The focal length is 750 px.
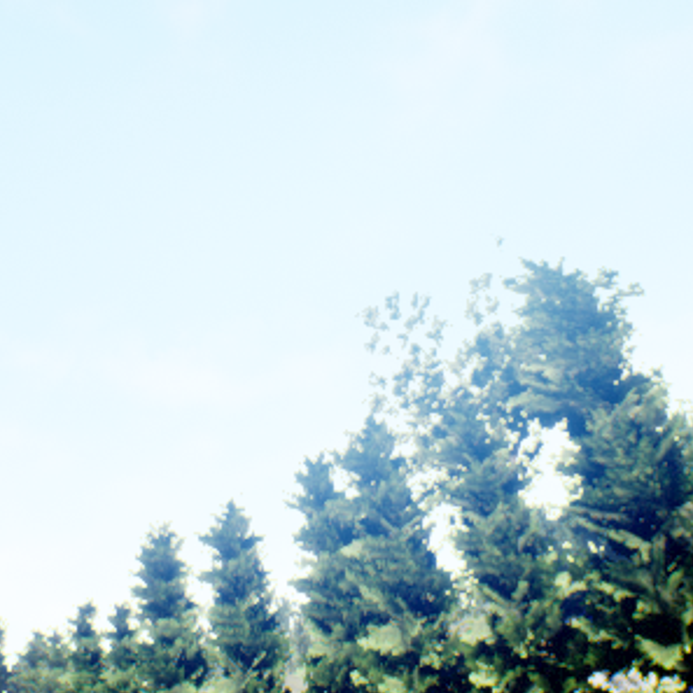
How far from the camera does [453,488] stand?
91.3 feet

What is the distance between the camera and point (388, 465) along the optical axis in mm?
31284

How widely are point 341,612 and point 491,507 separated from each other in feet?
32.8

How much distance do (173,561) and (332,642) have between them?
53.7ft

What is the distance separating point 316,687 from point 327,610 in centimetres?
379

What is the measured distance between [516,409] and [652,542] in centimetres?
2571

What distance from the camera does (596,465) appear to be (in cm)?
2375

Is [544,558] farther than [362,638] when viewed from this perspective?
No

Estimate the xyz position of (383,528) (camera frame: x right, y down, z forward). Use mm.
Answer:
(1316, 6894, 31281)

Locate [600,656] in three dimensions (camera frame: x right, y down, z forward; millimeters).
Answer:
(7048, 8485, 23474)

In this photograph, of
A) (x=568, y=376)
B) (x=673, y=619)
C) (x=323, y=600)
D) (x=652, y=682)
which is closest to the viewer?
(x=673, y=619)

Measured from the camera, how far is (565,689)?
80.2 feet

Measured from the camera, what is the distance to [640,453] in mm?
22463

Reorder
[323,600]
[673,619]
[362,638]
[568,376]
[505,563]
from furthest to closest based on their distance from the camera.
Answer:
[323,600], [362,638], [505,563], [568,376], [673,619]

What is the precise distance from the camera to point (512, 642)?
24.8 meters

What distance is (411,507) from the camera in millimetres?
31152

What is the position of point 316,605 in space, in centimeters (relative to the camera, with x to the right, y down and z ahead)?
(-145, 1048, 3337)

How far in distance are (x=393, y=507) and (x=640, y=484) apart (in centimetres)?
1106

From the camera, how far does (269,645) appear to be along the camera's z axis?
37.8m

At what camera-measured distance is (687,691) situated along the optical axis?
842 inches

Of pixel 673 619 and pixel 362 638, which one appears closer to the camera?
pixel 673 619

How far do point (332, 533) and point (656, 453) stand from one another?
53.2ft

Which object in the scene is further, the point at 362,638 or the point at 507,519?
the point at 362,638
